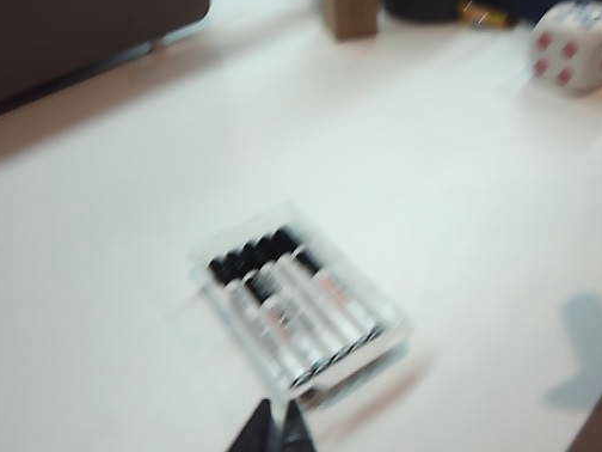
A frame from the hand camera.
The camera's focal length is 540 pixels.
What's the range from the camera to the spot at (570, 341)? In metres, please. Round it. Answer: Approximately 0.38 m.
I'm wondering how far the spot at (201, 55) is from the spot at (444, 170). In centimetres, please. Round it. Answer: Approximately 42 cm.
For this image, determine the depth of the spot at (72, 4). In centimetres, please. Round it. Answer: Approximately 67 cm.
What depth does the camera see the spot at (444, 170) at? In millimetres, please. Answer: Approximately 541 mm.
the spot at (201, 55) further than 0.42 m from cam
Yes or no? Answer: Yes.
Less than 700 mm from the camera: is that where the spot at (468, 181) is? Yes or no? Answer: Yes.
